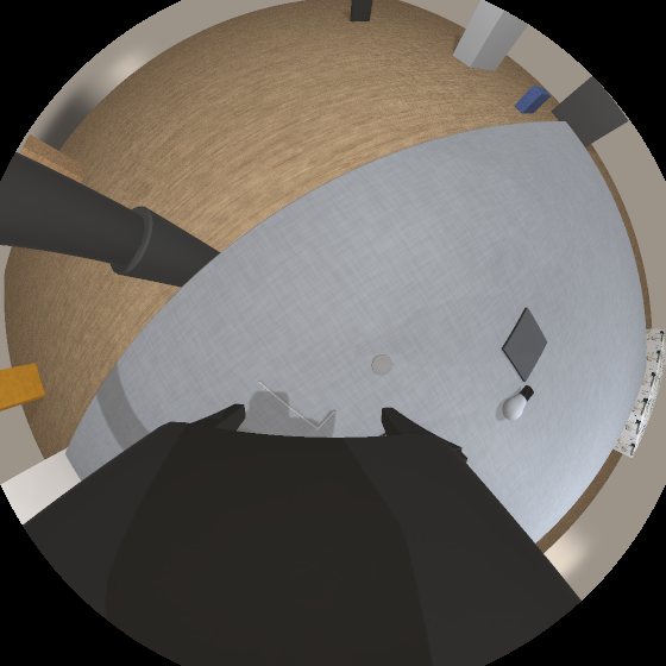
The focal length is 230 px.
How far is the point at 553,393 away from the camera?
22.1cm

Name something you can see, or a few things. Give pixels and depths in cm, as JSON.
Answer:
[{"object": "bulb", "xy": [516, 403], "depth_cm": 19.5}, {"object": "coin", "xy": [382, 364], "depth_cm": 21.0}, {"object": "tile", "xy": [525, 344], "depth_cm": 21.0}, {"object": "hex key", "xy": [295, 410], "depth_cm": 21.1}]

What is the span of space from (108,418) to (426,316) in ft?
1.518

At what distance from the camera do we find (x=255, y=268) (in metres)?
0.205

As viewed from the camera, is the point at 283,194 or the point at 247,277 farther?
the point at 283,194

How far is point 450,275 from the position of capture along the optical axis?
0.209 meters

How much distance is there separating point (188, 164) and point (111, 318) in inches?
35.55

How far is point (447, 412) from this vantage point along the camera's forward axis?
0.217 meters

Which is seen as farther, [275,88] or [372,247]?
[275,88]

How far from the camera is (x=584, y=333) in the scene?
0.715ft

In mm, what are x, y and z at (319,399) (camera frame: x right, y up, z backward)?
(-13, -64, -213)

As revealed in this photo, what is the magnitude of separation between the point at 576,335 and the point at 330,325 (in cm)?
39.9

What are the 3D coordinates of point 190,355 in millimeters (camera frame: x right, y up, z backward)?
(-151, -23, -209)

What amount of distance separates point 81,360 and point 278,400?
1.695 meters

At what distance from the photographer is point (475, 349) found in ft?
0.701

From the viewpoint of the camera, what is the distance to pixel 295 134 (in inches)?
30.57

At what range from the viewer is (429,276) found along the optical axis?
0.684 ft
